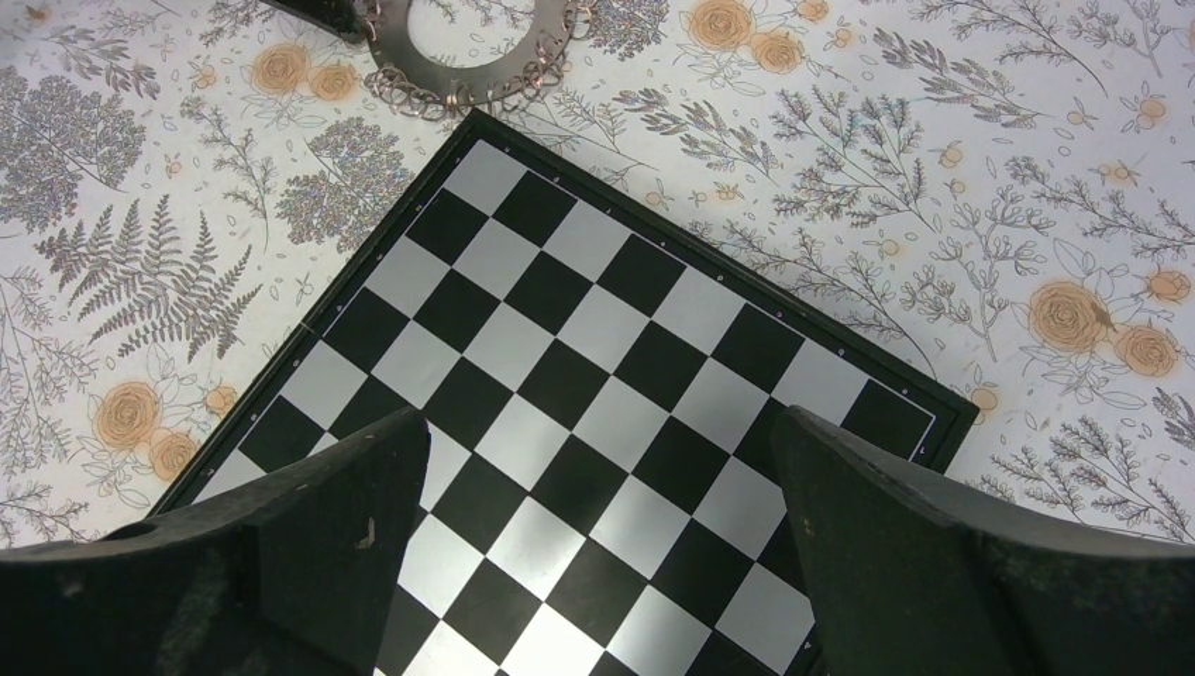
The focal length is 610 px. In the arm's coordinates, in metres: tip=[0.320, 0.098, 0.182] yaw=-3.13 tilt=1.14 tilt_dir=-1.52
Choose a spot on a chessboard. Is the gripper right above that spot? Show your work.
Chessboard: at (606, 324)
Going straight down, the gripper lands at: (630, 465)
Error right in the image ≈ -0.011 m
Error up in the image ≈ 0.072 m
Image right, in the arm's axes = (cos(yaw), sin(yaw)) = (cos(-3.13), sin(-3.13)) = (-1.000, -0.012)
Image up, in the arm's axes = (-sin(yaw), cos(yaw)) = (0.012, -1.000)
Move = error right × image right + error up × image up = -0.011 × (-1.000, -0.012) + 0.072 × (0.012, -1.000) = (0.012, -0.072) m
Goal = tip + move = (0.320, 0.098) + (0.012, -0.072) = (0.332, 0.026) m
Length of the move = √(0.012² + (-0.072)²) = 0.073 m
Lined up (within 0.02 m)? 0.073 ≥ 0.02, so no
